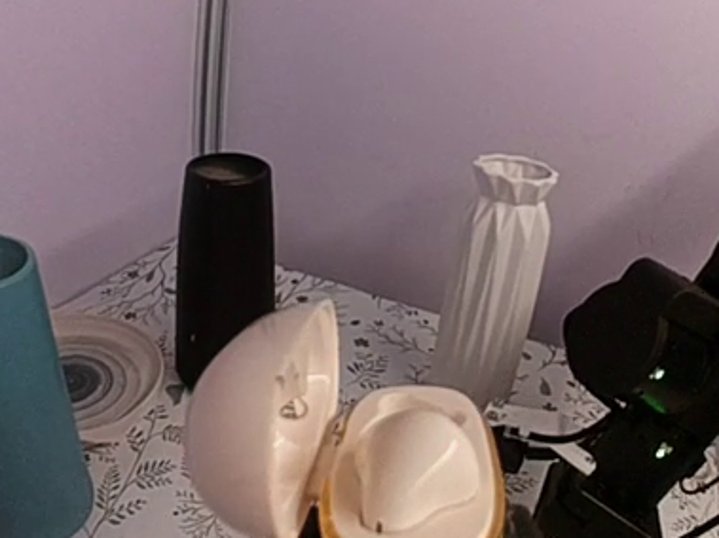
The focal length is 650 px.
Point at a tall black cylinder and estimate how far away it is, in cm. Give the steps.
Position in the image: (228, 252)
Opposite edges: (177, 270), (274, 270)
Size in the image = 274 - 177 = 97 px
Physical size: about 8.3 cm
Depth = focal length * physical size / size in the image = 650 * 8.3 / 97 = 55.6 cm
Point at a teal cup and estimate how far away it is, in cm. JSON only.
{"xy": [8, 413], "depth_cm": 31.9}
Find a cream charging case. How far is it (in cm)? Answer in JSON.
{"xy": [401, 476], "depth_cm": 6.9}
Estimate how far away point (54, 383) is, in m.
0.35
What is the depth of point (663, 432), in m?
0.33
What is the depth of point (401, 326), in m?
0.72
